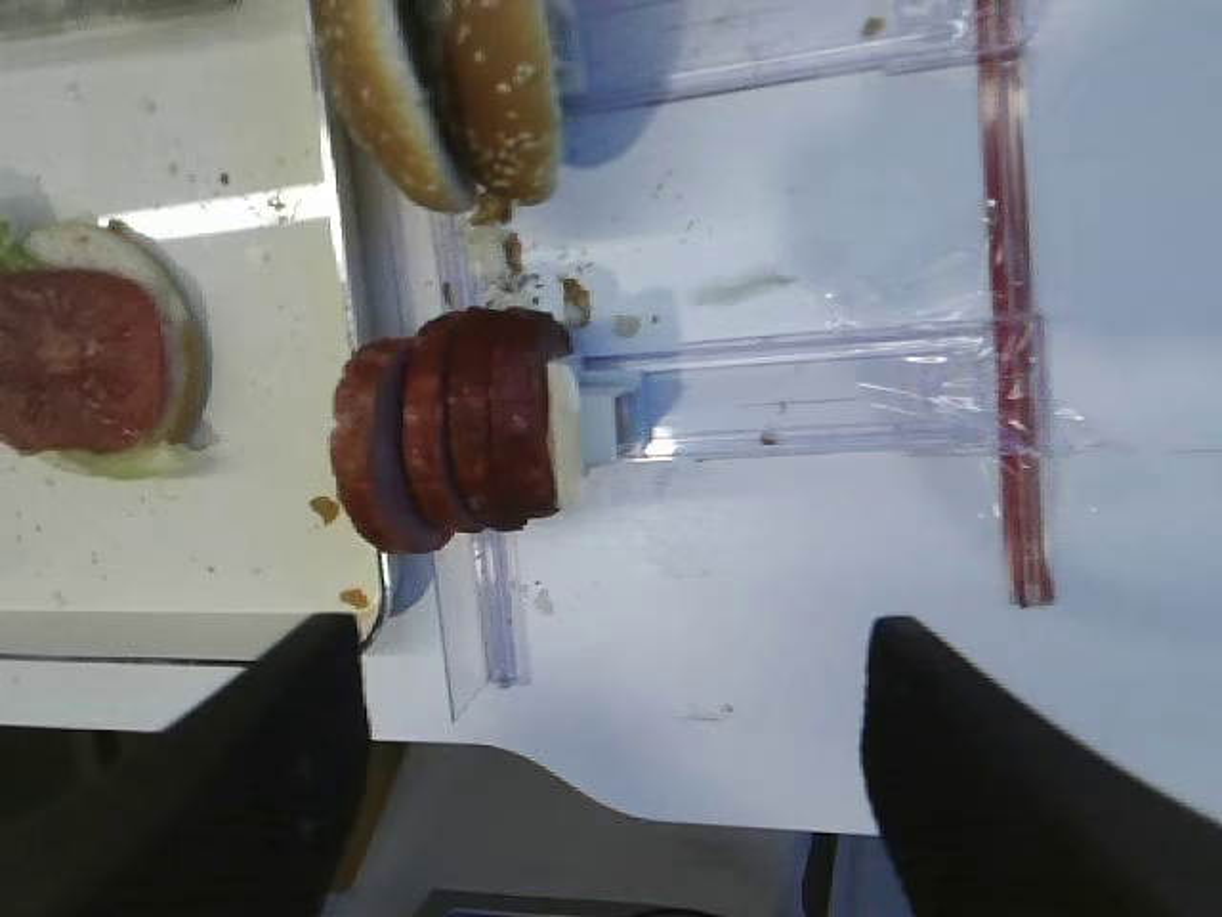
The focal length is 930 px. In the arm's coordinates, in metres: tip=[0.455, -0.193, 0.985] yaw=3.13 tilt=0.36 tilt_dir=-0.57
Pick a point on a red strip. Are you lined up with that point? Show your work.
Red strip: pixel (1020, 488)
Going straight down, the gripper lands at: (785, 436)
Gap right in the picture ≈ 0.066 m
Gap up in the picture ≈ -0.011 m
Picture right, in the arm's axes = (cos(yaw), sin(yaw)) = (cos(3.13), sin(3.13)) = (-1.000, 0.012)
Picture up, in the arm's axes = (-sin(yaw), cos(yaw)) = (-0.012, -1.000)
Move = gap right * picture right + gap up * picture up = 0.066 * (-1.000, 0.012) + (-0.011) * (-0.012, -1.000) = (-0.066, 0.012) m
New position = tip + move = (0.455, -0.193) + (-0.066, 0.012) = (0.389, -0.181) m
Length of the move = sqrt((-0.066)^2 + 0.012^2) = 0.067 m
Lined up (within 0.02 m)? 0.067 >= 0.02, so no
